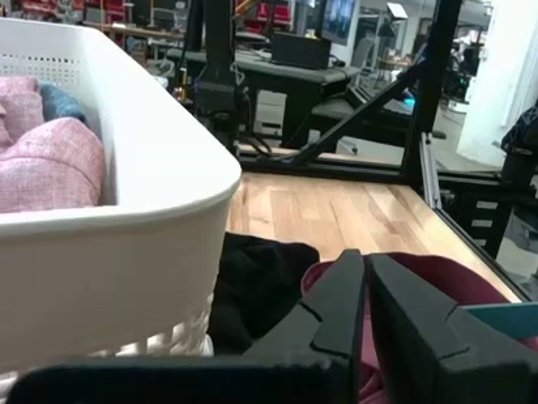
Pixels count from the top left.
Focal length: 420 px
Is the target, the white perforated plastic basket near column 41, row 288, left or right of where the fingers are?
left
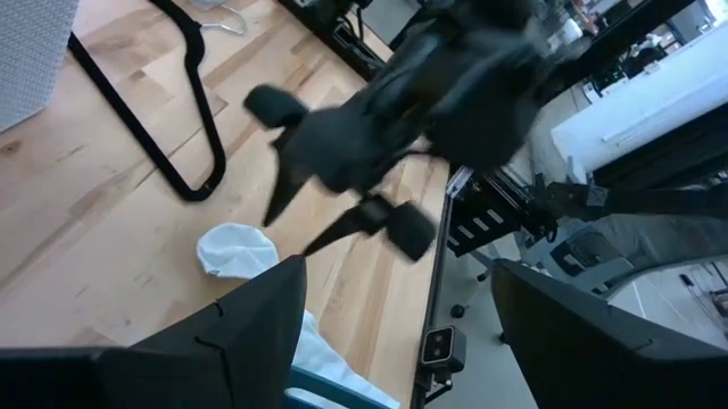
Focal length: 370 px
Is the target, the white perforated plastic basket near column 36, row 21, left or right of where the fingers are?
left
